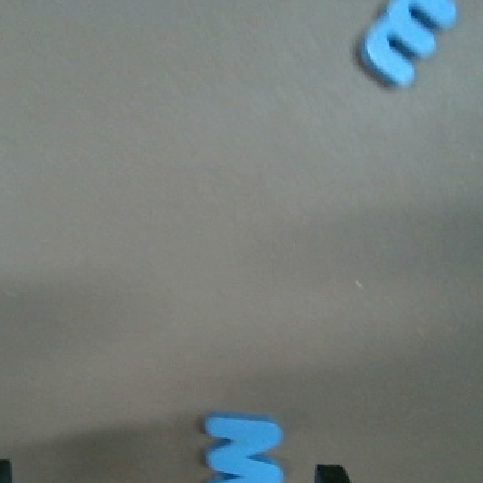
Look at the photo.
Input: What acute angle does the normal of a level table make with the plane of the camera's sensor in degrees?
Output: 80 deg
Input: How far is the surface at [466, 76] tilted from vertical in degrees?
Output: 90 deg
